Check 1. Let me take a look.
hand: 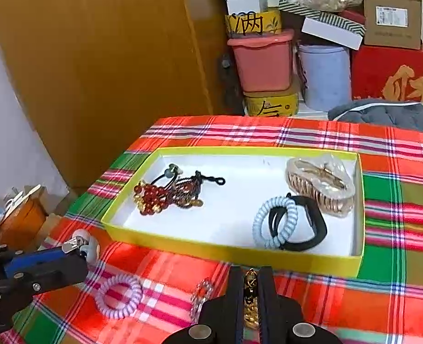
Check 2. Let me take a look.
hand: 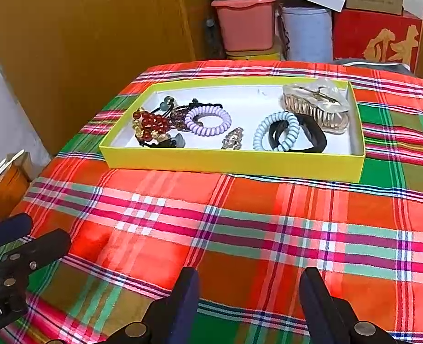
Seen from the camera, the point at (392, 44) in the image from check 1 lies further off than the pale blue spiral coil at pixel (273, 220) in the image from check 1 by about 0.574 metres.
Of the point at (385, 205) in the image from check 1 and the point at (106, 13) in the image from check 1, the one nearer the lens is the point at (385, 205) in the image from check 1.
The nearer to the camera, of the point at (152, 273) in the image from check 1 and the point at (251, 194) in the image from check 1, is the point at (152, 273) in the image from check 1.
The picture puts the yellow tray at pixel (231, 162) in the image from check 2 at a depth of 0.268 metres.
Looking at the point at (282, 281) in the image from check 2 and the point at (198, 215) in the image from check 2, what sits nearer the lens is the point at (282, 281) in the image from check 2.
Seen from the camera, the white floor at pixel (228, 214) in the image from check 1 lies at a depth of 0.318 metres.
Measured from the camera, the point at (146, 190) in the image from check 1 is 0.347 metres away.
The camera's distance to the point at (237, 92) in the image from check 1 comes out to 0.991 metres.
